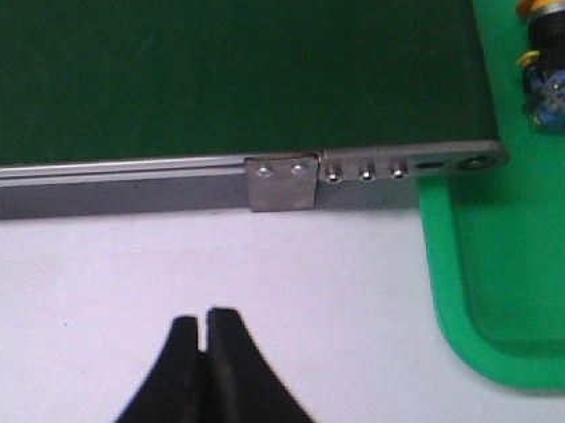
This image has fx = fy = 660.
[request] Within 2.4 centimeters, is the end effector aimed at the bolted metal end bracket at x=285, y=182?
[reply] no
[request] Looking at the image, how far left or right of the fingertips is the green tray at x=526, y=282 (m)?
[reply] right by 0.153
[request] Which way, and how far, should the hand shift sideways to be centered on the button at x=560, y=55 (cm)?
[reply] right by 17.7
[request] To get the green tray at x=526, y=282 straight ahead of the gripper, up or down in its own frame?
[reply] down
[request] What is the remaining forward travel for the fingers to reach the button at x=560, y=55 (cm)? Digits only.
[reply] 24.1
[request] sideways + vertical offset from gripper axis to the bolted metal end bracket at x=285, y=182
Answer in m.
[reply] right by 0.035 / down by 0.036
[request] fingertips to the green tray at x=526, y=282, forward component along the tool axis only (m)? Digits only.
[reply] 0.188
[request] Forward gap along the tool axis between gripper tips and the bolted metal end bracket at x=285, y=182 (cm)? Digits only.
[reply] 19.2
